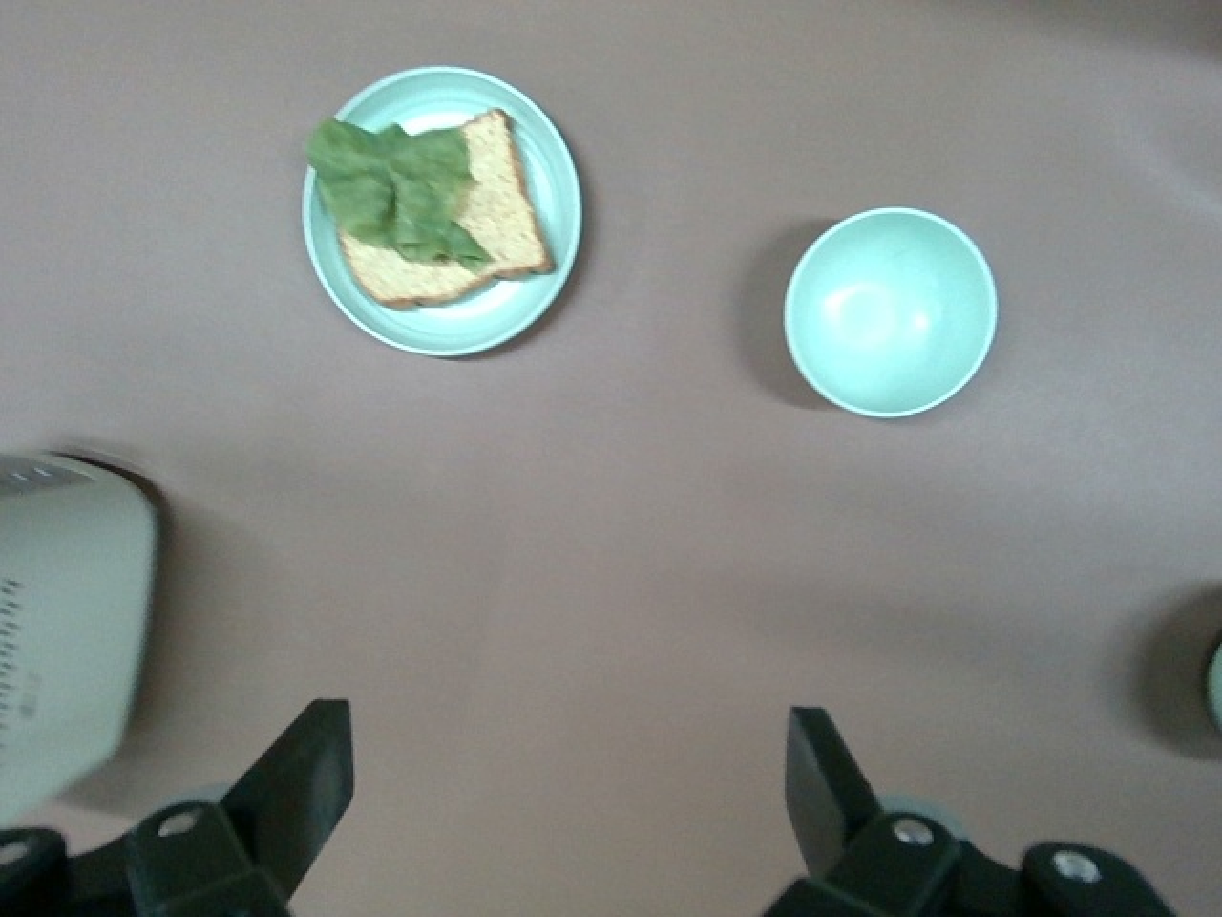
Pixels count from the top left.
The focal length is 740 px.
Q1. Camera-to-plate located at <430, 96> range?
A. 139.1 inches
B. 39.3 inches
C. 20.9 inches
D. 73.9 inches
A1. C

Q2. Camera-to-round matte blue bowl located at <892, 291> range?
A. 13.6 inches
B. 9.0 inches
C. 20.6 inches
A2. C

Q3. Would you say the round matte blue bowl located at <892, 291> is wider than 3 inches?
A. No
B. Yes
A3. B

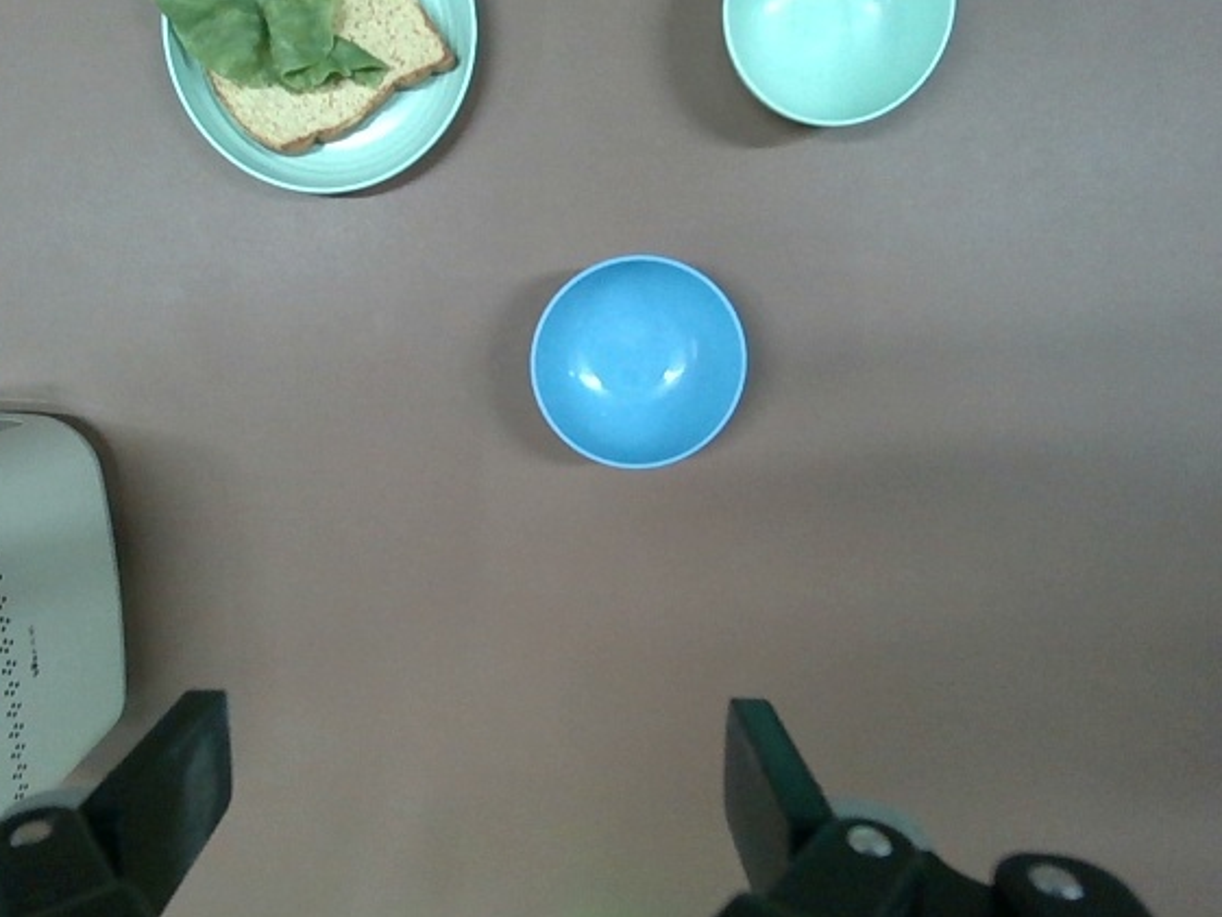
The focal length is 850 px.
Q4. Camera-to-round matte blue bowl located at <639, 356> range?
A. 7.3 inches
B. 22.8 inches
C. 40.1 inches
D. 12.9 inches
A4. B

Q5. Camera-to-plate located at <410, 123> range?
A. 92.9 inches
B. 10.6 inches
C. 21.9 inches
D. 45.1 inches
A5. C

